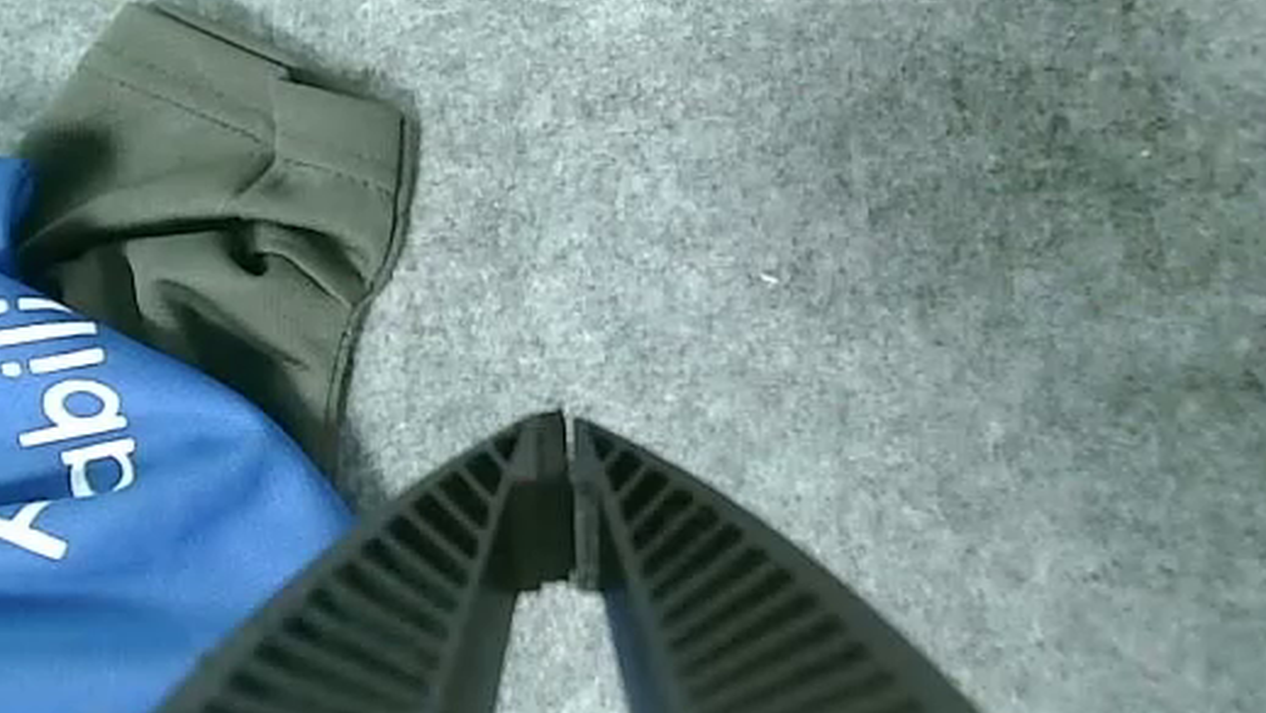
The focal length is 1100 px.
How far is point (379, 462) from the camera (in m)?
0.234
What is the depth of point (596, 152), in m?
0.228
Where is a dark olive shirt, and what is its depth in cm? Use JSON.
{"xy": [232, 194], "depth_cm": 22.4}
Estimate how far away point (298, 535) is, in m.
0.215
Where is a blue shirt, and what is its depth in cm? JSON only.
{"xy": [52, 577], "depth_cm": 20.2}
